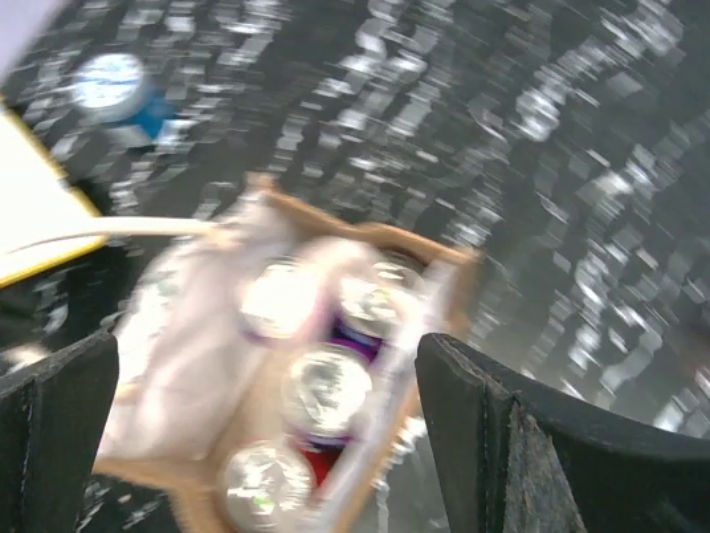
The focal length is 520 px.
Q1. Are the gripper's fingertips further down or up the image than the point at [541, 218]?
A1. Down

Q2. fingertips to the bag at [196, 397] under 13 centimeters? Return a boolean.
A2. False

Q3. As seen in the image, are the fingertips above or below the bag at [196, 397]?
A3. Above

